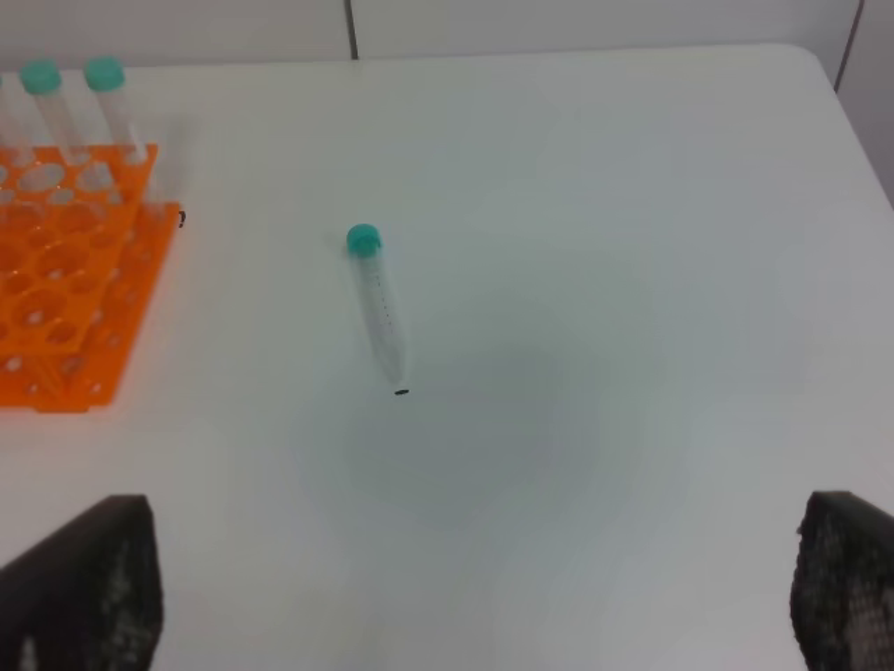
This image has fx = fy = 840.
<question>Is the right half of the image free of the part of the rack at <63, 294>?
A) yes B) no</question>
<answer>A) yes</answer>
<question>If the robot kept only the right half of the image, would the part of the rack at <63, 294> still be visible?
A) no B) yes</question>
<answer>A) no</answer>
